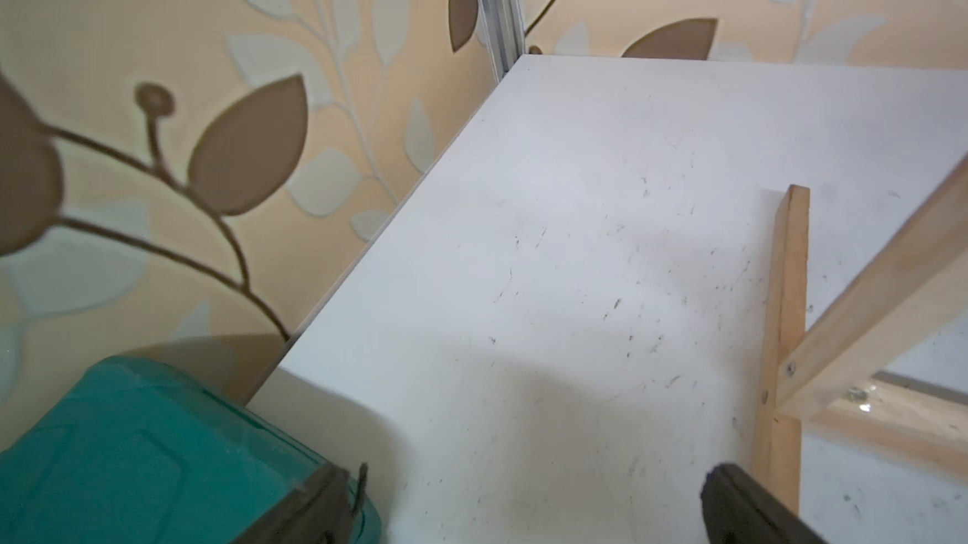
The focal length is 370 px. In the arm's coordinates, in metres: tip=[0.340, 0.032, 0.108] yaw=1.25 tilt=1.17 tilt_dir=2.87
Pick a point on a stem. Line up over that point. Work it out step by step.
Stem: pixel (182, 258)
Spot straight below the gripper: (557, 536)
Offset right in the picture ~ -0.222 m
Offset up in the picture ~ 0.131 m
Picture right, in the arm's axes = (cos(yaw), sin(yaw)) = (cos(1.25), sin(1.25)) = (0.315, 0.949)
Picture up, in the arm's axes = (-sin(yaw), cos(yaw)) = (-0.949, 0.315)
Move = offset right * picture right + offset up * picture up = -0.222 * (0.315, 0.949) + 0.131 * (-0.949, 0.315) = (-0.194, -0.169) m
Target = tip + move = (0.340, 0.032) + (-0.194, -0.169) = (0.146, -0.137) m
Length of the move = sqrt((-0.194)**2 + (-0.169)**2) = 0.257 m
Lined up before moving (within 0.02 m)? 0.257 >= 0.02, so no
